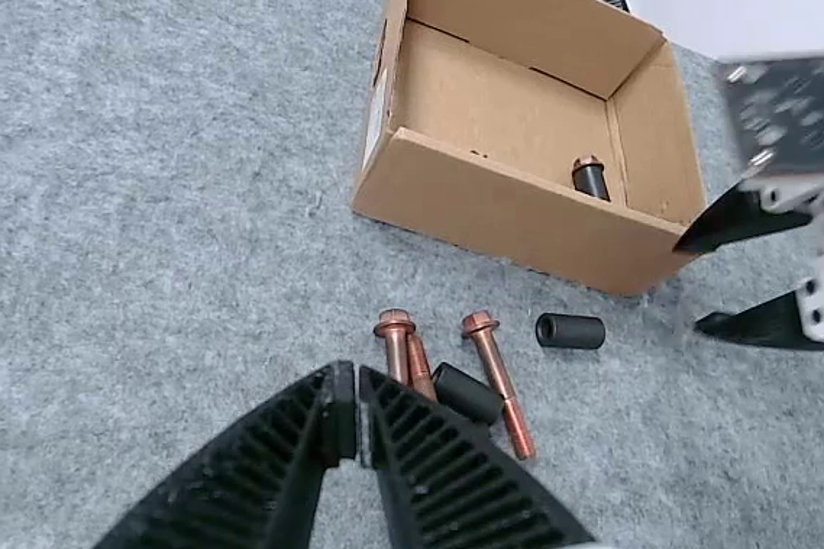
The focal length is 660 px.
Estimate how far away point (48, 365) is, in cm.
28.2
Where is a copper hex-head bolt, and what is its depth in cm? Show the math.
Location: (478, 326)
Edge pixels: (473, 313), (535, 452)
Size in pixels = √((535 − 473)² + (452 − 313)²) = 152 px
Physical size ≈ 7.2 cm
Depth = focal length × physical size ÷ size in pixels = 660 × 7.2 ÷ 152 = 31.3 cm
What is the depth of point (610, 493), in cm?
32.0
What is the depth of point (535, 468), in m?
0.315
